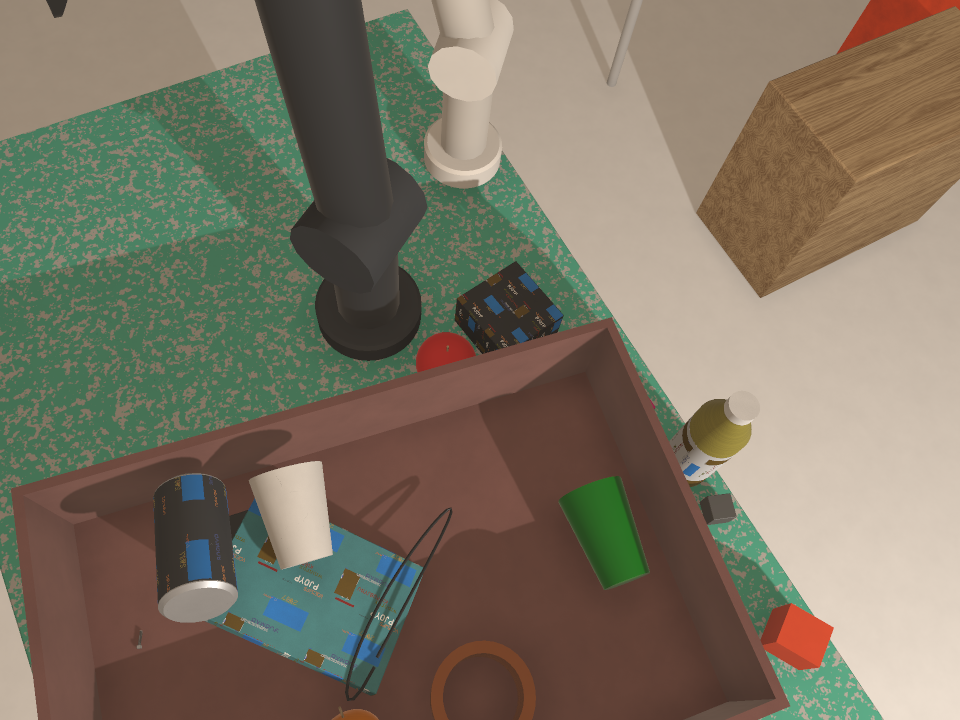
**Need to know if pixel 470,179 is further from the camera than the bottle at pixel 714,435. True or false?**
True

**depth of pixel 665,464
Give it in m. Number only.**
0.784

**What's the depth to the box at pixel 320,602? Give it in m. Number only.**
0.759

